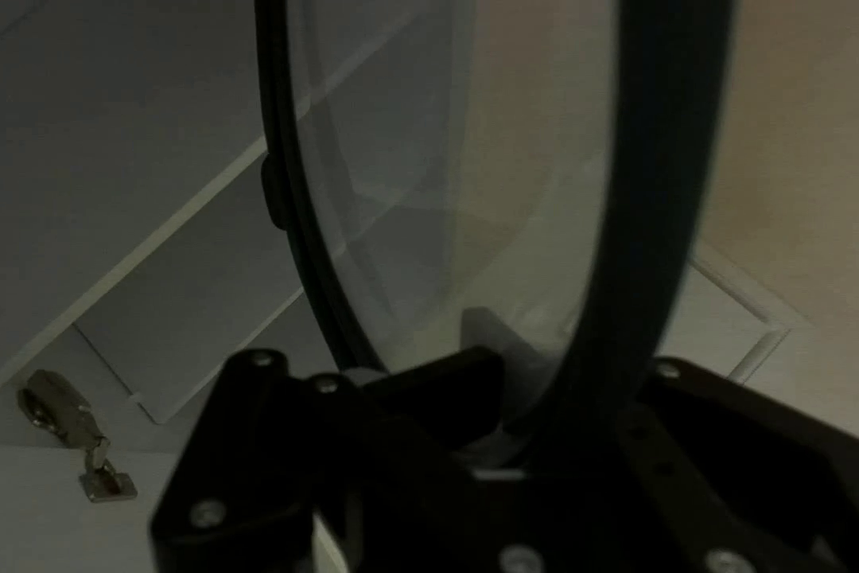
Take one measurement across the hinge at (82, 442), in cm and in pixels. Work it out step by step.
True size ≈ 11.1 cm
Edge pixels: (30, 375), (126, 499)
Size in the image = sqrt((126 - 30)^2 + (499 - 375)^2) = 157 px
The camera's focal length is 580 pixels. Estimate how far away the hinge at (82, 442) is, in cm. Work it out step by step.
Depth = focal length * true size / size in the image = 580 * 11.1 / 157 = 41.0 cm
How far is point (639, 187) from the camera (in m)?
0.08
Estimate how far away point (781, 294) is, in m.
0.94
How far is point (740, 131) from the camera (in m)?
0.82
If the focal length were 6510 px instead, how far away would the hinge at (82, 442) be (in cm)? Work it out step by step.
Depth = focal length * true size / size in the image = 6510 * 11.1 / 157 = 460.3 cm
